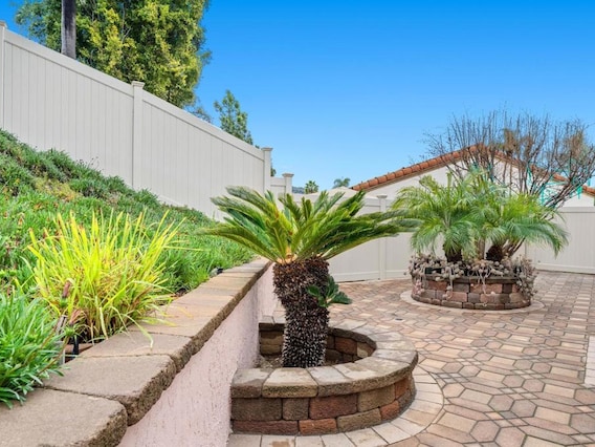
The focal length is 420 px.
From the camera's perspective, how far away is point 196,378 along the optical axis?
6.19ft

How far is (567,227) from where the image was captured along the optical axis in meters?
11.9

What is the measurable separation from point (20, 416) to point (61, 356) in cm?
31

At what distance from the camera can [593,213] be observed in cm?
1164

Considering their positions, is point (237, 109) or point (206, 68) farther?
point (237, 109)

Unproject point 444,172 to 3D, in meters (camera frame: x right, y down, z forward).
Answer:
(4.79, -1.65, 13.62)

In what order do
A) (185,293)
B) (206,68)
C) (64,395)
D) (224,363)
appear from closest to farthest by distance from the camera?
(64,395), (224,363), (185,293), (206,68)

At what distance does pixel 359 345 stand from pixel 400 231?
3.59 ft

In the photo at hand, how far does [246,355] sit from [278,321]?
0.96 metres

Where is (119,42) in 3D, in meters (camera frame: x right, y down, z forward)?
(-5.26, -5.35, 12.32)

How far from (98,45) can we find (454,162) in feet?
36.3

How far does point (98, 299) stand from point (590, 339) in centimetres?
536

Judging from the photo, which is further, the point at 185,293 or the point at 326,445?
the point at 185,293

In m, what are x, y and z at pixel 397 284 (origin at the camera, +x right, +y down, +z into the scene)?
(2.15, 1.32, 9.02)

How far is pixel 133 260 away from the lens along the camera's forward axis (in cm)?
223

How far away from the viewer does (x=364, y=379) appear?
2679 mm

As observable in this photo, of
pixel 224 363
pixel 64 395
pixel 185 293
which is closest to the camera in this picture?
pixel 64 395

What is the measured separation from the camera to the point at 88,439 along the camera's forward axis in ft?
3.00

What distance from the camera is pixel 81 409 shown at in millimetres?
1051

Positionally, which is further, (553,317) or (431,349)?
(553,317)

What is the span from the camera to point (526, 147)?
443 inches

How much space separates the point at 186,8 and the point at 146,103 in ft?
24.3

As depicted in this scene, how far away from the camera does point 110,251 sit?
2114 mm
